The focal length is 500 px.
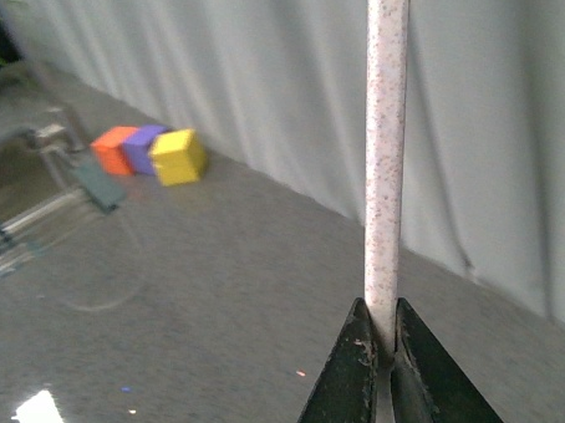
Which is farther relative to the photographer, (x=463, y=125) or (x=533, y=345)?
(x=533, y=345)

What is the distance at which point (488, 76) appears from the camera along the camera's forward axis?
338 millimetres

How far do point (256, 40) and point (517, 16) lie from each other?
324 mm

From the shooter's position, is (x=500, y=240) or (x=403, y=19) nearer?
(x=403, y=19)

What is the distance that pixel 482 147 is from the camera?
0.376 meters

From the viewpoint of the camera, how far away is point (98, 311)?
0.617m

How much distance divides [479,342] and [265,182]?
40.8cm

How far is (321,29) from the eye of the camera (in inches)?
18.50

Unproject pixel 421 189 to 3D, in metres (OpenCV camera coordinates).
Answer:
(0.135, -0.021, 0.474)

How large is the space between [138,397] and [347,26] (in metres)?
0.403

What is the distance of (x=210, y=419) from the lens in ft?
1.480

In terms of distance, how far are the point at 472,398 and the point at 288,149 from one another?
600 millimetres

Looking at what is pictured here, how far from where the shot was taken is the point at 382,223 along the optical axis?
8.5cm

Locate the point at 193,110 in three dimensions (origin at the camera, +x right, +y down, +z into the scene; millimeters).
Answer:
(-148, -171, 845)

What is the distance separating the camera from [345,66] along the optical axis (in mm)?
472

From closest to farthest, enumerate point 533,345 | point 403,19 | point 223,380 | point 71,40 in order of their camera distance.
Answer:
point 403,19
point 533,345
point 223,380
point 71,40

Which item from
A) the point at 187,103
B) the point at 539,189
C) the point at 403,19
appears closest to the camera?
the point at 403,19

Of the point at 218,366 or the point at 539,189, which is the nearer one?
the point at 539,189

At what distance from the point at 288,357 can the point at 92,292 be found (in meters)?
0.299

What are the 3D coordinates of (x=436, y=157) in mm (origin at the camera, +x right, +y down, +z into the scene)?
(134, -47, 423)

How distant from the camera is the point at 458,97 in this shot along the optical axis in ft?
1.197

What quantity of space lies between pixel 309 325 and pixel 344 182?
17.9 cm

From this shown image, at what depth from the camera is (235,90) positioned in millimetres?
680
